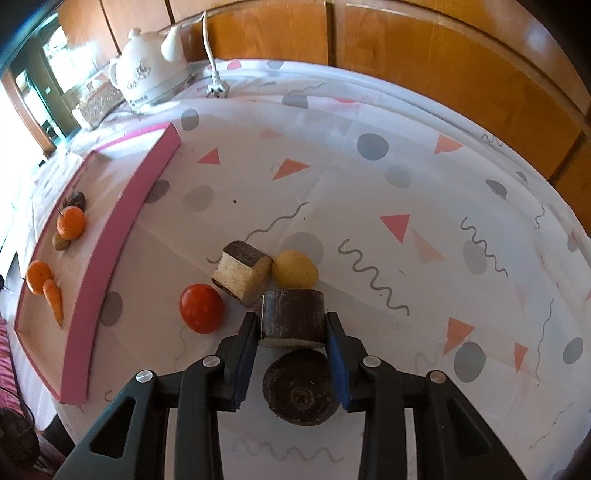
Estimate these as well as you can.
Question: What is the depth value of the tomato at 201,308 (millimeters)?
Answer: Looks like 121 millimeters.

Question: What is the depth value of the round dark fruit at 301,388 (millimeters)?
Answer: Looks like 102 millimeters.

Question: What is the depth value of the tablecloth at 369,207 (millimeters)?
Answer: Looks like 169 millimeters.

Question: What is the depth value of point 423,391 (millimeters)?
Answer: Looks like 60 millimeters.

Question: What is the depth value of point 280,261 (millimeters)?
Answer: Looks like 131 millimeters.

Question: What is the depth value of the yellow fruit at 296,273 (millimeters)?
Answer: Looks like 129 millimeters.

